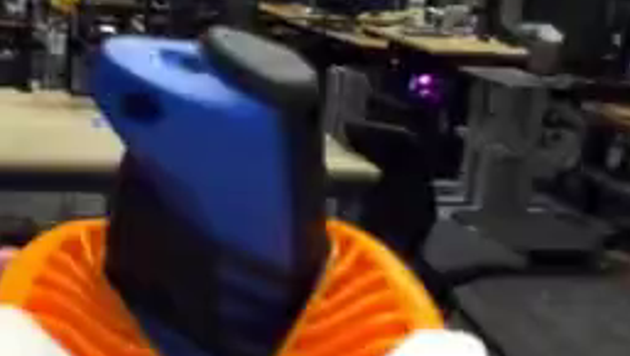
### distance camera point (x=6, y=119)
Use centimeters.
245.6 centimeters.

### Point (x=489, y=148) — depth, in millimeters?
4060 millimeters.

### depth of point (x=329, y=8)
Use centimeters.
569.7 centimeters.

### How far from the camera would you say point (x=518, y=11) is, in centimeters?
447.3 centimeters.

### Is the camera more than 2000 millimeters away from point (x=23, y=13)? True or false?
True.

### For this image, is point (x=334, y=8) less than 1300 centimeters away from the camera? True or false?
True.

